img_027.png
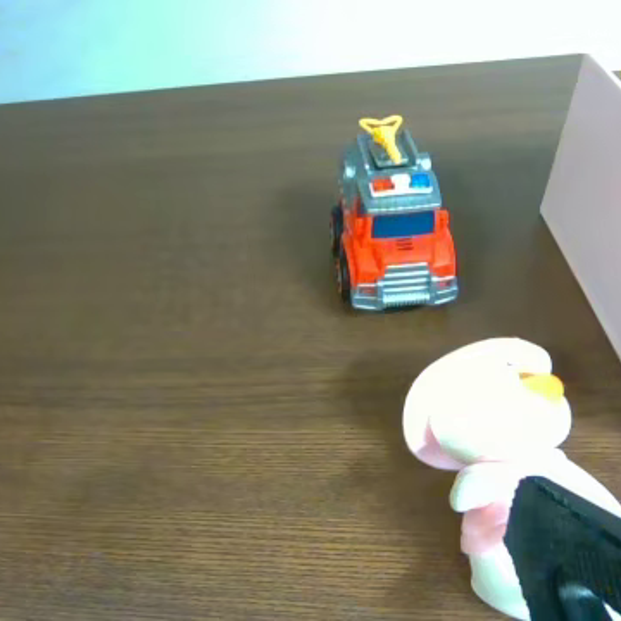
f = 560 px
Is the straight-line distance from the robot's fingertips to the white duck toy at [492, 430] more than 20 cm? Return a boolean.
False

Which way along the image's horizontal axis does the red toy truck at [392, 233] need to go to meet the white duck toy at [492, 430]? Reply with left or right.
Right.

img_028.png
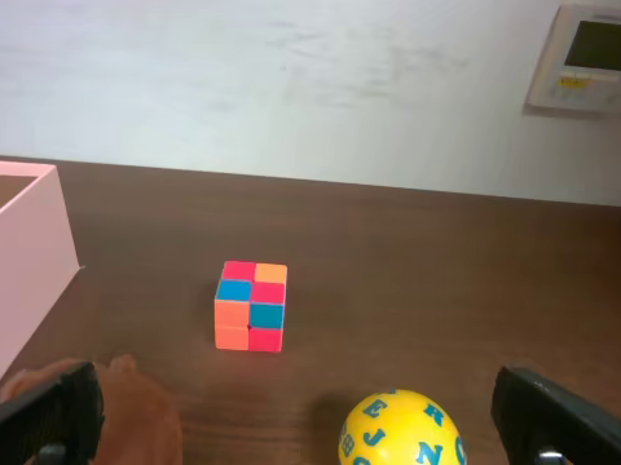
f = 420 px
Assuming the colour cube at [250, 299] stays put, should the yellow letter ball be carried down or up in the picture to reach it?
Up.

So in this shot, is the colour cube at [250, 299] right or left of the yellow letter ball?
Left.

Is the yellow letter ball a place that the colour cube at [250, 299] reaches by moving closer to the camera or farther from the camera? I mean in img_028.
Closer.

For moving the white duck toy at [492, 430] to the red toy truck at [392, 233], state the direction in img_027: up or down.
Up.

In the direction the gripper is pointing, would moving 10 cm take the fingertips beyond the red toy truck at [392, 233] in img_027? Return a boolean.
False

